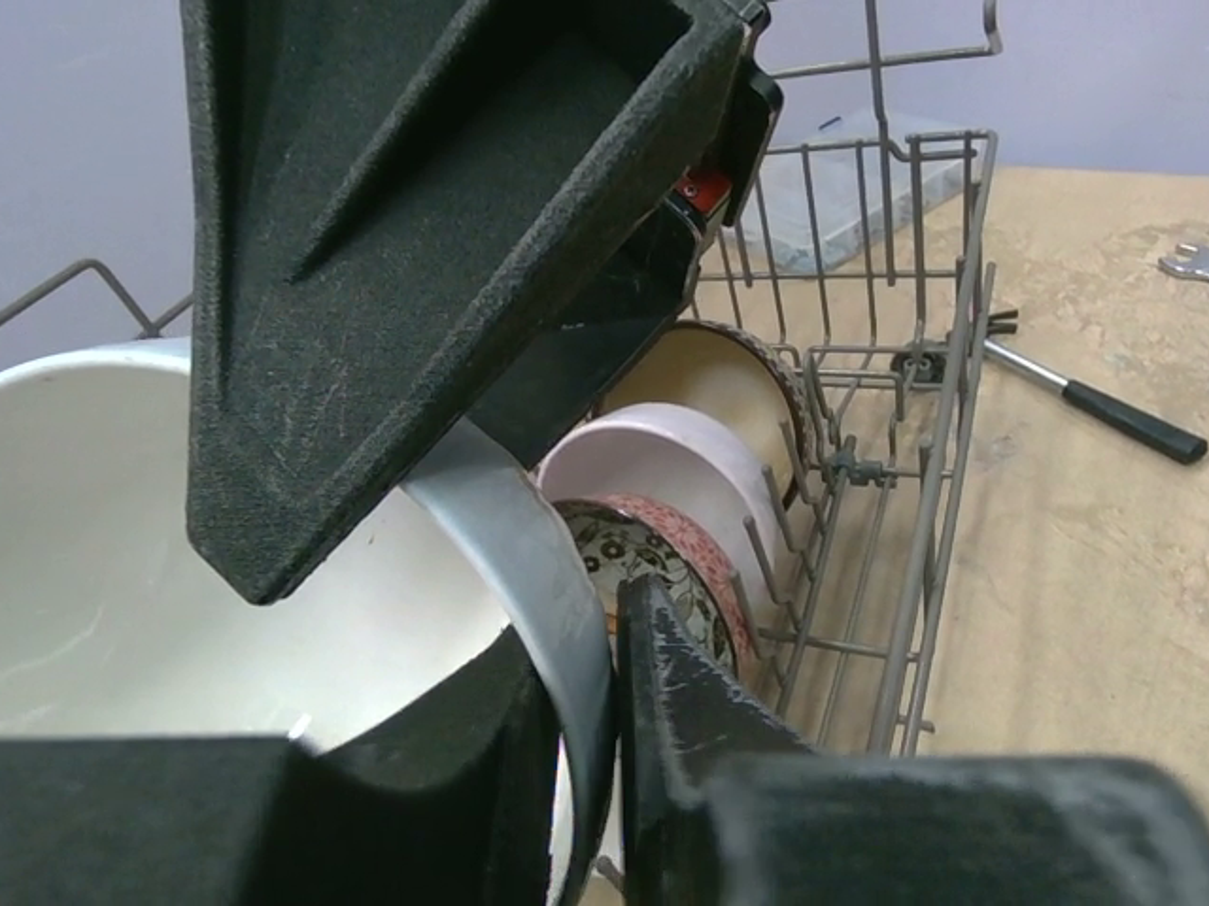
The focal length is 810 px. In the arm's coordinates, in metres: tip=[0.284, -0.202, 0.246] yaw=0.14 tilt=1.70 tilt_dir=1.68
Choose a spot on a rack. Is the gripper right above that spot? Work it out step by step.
Rack: at (851, 642)
Going straight down, the gripper lands at: (606, 597)
Offset right in the image ≈ 0.054 m
Offset up in the image ≈ 0.146 m, ignoring height (the point only appears below the landing spot because of the viewpoint)
Image right, in the arm's axes = (cos(yaw), sin(yaw)) = (cos(0.14), sin(0.14)) = (0.990, 0.140)
Image up, in the arm's axes = (-sin(yaw), cos(yaw)) = (-0.140, 0.990)
Move = offset right × image right + offset up × image up = 0.054 × (0.990, 0.140) + 0.146 × (-0.140, 0.990) = (0.033, 0.152) m
Goal = tip + move = (0.284, -0.202) + (0.033, 0.152) = (0.317, -0.050) m
Length of the move = √(0.033² + 0.152²) = 0.156 m
Lined up (within 0.02 m)? 0.156 ≥ 0.02, so no
